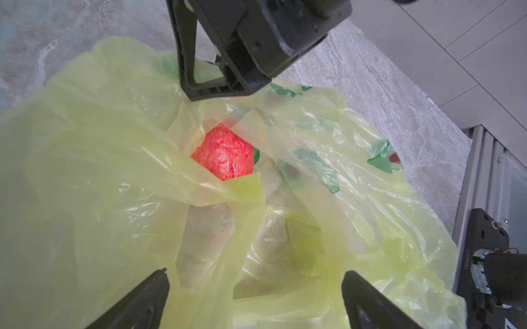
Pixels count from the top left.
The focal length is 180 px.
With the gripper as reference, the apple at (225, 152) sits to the left.
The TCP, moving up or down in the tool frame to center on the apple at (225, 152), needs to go 2.2cm up.
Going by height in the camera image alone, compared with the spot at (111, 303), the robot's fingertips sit higher.
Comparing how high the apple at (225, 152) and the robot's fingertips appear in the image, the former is higher.
